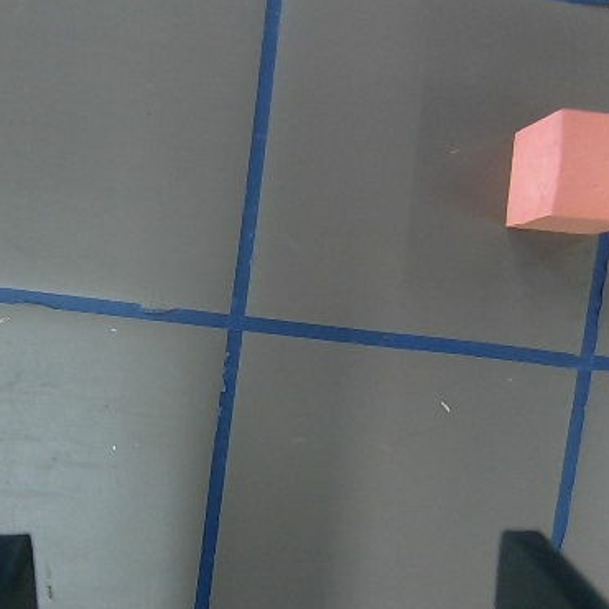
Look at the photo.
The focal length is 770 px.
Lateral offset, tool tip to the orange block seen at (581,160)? right by 7.8 inches
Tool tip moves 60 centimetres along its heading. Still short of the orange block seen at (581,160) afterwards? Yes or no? no
